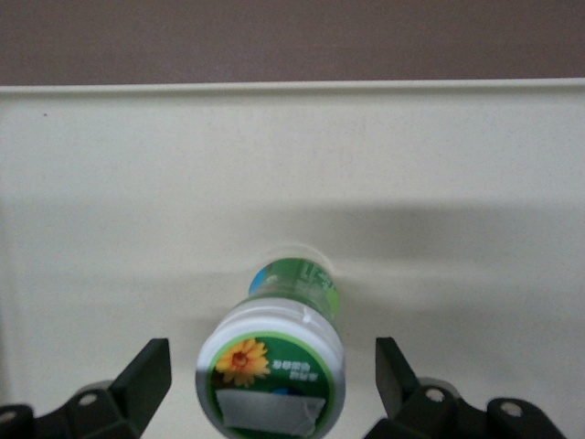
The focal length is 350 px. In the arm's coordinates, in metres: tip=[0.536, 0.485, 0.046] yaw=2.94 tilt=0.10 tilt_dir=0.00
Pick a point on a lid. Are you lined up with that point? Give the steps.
Lid: at (271, 379)
Going straight down, the gripper lands at: (274, 341)
Gap right in the image ≈ 0.004 m
Gap up in the image ≈ 0.004 m
Image right, in the arm's axes = (cos(yaw), sin(yaw)) = (cos(2.94), sin(2.94)) = (-0.980, 0.200)
Image up, in the arm's axes = (-sin(yaw), cos(yaw)) = (-0.200, -0.980)
Move = gap right × image right + gap up × image up = 0.004 × (-0.980, 0.200) + 0.004 × (-0.200, -0.980) = (-0.005, -0.003) m
Goal = tip + move = (0.536, 0.485) + (-0.005, -0.003) = (0.531, 0.482) m
Length of the move = √((-0.005)² + (-0.003)²) = 0.006 m
Lined up (within 0.02 m)? 0.006 < 0.02, so yes
